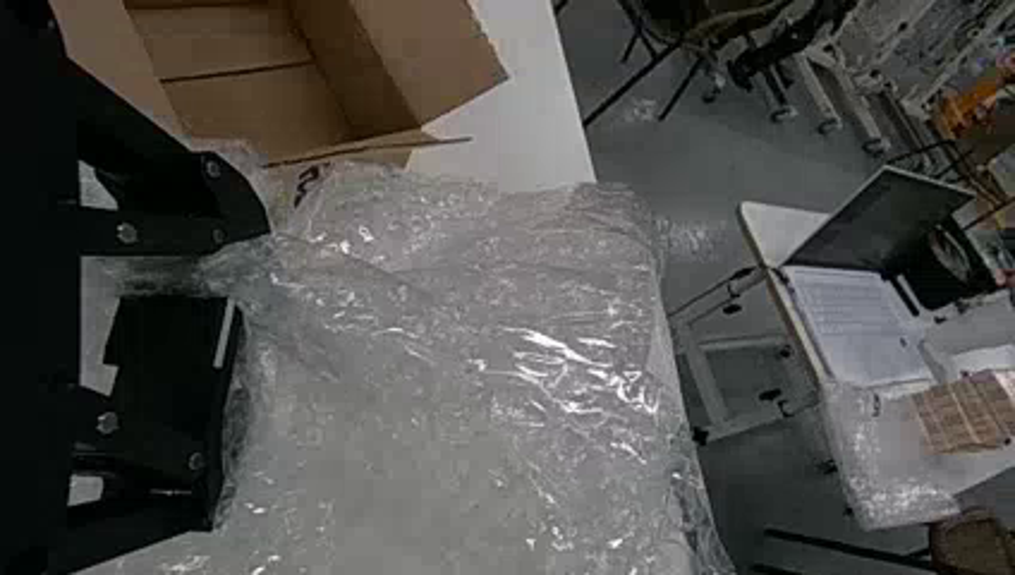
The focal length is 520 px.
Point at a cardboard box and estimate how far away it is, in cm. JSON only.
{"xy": [314, 77], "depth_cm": 44.3}
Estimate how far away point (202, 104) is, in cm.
37.9
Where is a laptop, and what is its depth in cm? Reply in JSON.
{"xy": [855, 252], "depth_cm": 102.0}
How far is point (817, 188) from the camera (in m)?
3.048
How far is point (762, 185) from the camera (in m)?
2.757
